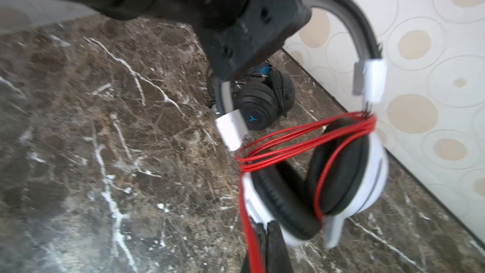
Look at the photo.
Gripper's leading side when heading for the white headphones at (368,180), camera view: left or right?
Right.

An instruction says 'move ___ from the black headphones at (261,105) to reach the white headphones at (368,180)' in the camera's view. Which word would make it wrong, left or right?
Left.

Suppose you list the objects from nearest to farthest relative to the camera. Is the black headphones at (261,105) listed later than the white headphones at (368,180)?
Yes.

